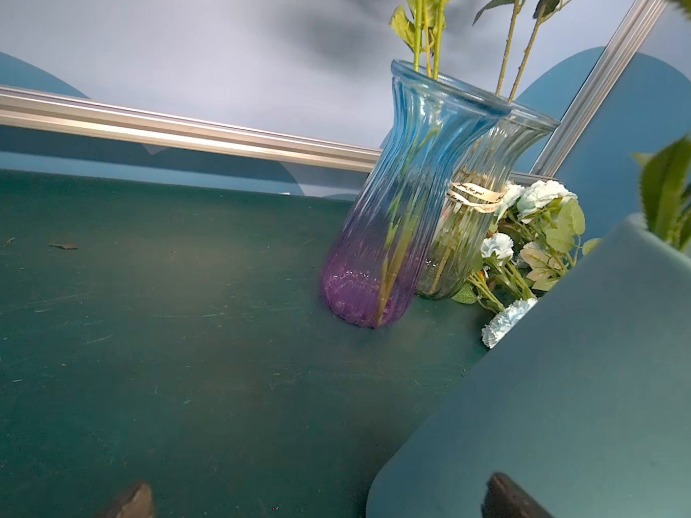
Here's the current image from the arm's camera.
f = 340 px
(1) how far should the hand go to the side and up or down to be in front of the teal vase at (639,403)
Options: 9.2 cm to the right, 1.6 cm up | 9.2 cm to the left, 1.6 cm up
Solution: 9.2 cm to the right, 1.6 cm up
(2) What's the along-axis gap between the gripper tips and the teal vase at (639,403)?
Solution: 1.1 cm
